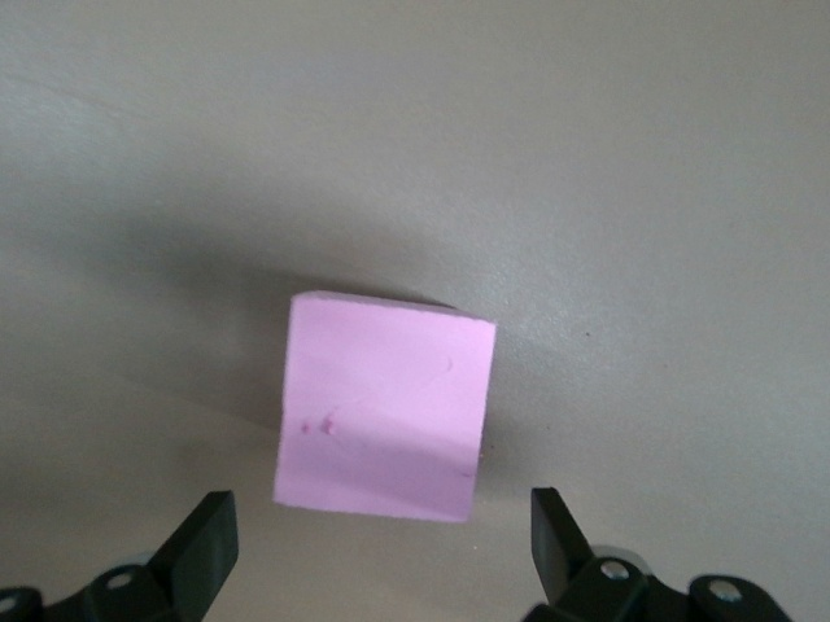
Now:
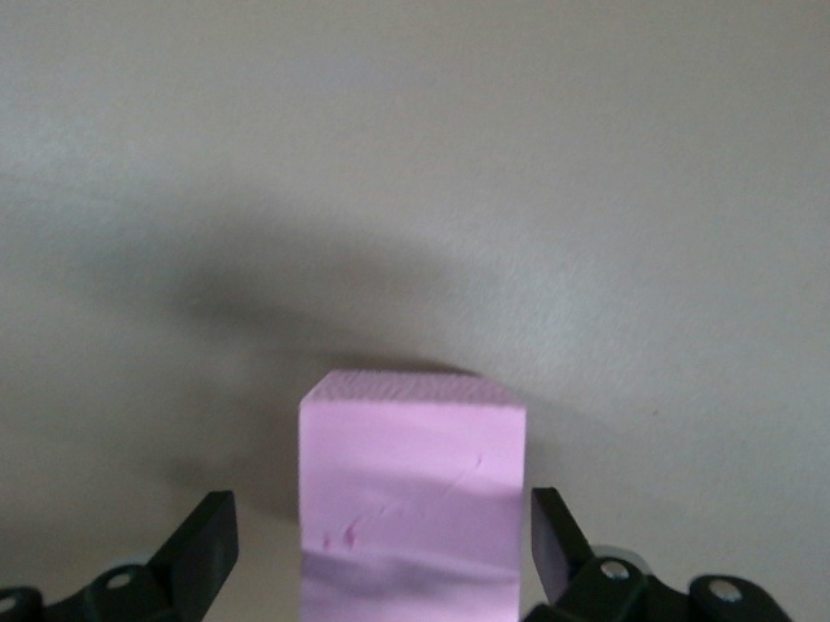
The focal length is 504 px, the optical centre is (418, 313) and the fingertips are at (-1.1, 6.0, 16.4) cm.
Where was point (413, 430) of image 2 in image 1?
[393, 331]
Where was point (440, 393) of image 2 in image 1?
[420, 307]
